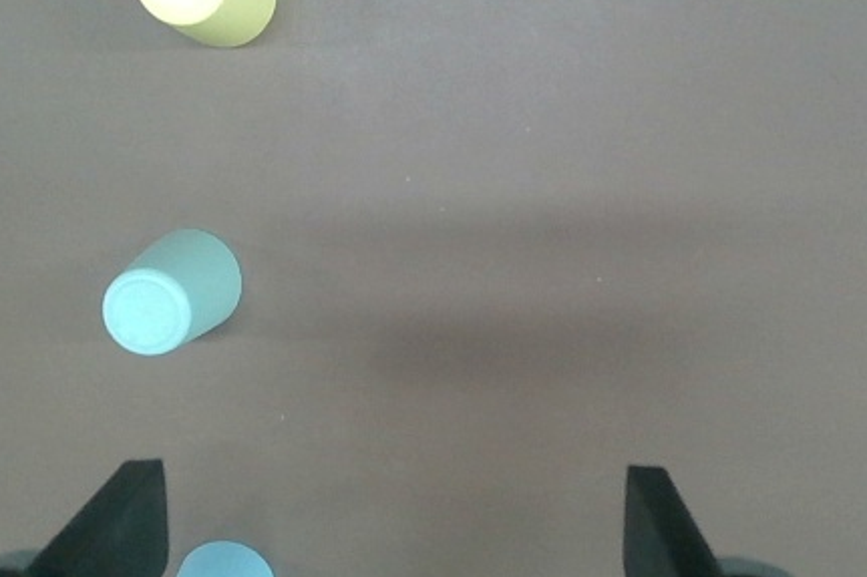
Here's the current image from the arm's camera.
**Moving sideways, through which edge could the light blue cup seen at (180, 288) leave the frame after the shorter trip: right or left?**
left

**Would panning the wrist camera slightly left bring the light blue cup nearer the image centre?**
yes

